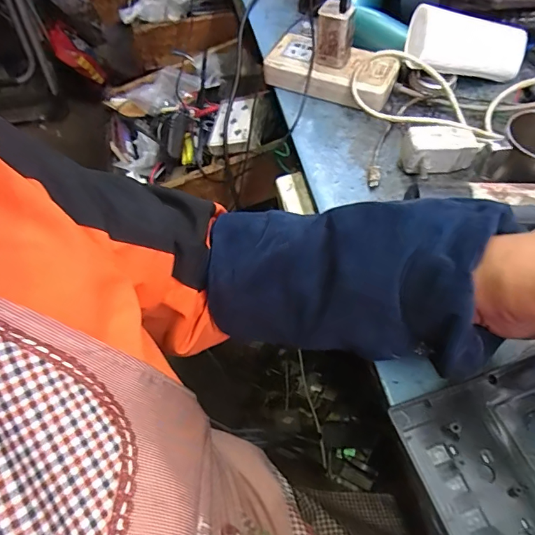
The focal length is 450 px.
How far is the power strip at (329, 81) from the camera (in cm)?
52.6
